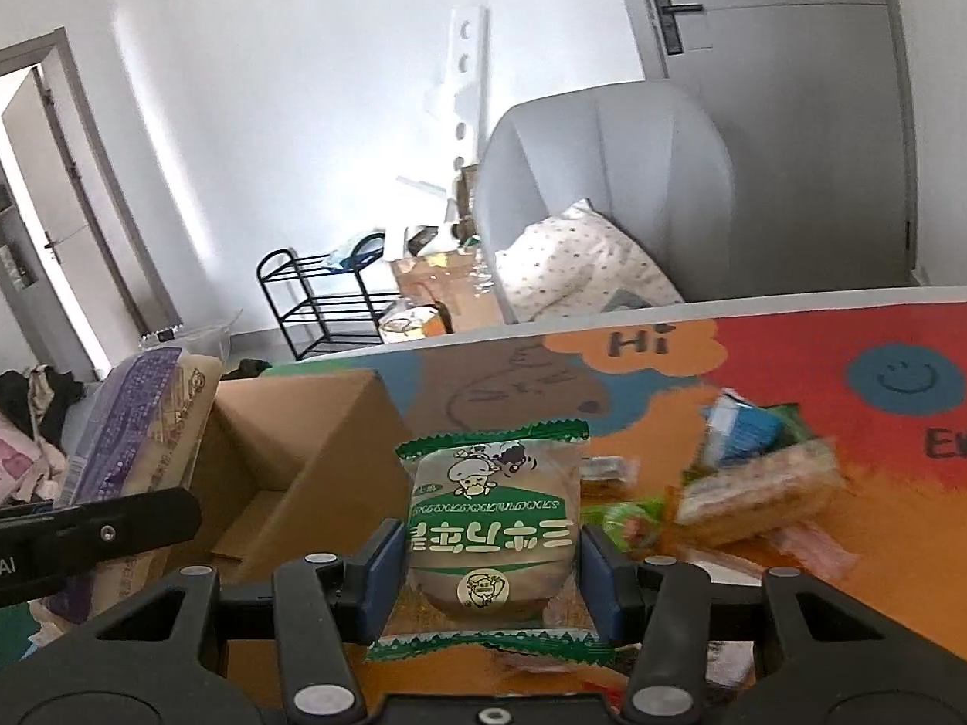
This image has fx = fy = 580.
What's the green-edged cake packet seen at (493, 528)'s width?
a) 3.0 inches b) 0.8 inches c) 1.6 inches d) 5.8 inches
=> c
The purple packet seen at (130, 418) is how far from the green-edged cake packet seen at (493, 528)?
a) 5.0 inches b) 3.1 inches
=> a
